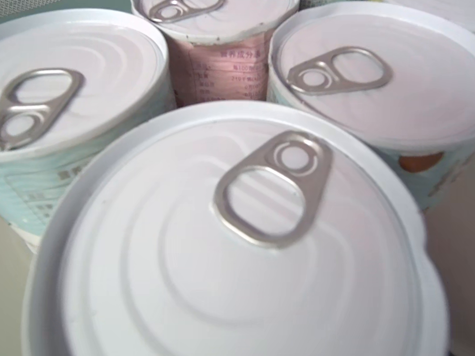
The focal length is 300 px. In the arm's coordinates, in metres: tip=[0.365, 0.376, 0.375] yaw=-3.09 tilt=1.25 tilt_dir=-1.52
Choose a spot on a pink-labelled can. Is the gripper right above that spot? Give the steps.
Pink-labelled can: pixel (218, 4)
Going straight down, the gripper lands at: (239, 323)
Error right in the picture ≈ -0.009 m
Error up in the picture ≈ 0.100 m
Picture right, in the arm's axes = (cos(yaw), sin(yaw)) = (cos(-3.09), sin(-3.09)) = (-0.999, -0.052)
Picture up, in the arm's axes = (-sin(yaw), cos(yaw)) = (0.052, -0.999)
Move = error right × picture right + error up × picture up = -0.009 × (-0.999, -0.052) + 0.100 × (0.052, -0.999) = (0.014, -0.099) m
New position = tip + move = (0.365, 0.376) + (0.014, -0.099) = (0.379, 0.277) m
Distance to move = √(0.014² + (-0.099)²) = 0.100 m
Lined up (within 0.02 m)? 0.100 ≥ 0.02, so no
